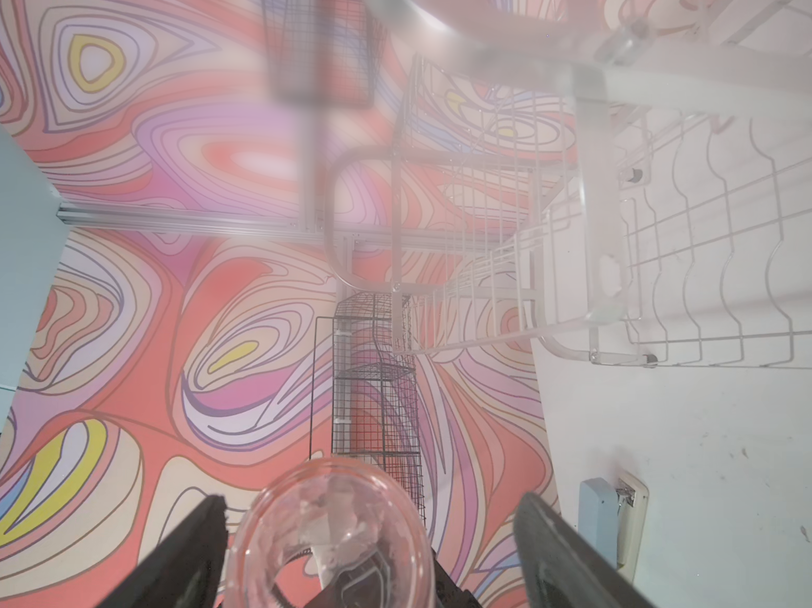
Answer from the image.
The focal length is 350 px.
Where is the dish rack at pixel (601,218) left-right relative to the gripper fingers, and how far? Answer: 7.2 cm to the right
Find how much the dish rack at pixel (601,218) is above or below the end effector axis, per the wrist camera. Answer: 6.4 cm up
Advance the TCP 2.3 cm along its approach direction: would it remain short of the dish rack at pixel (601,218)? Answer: yep
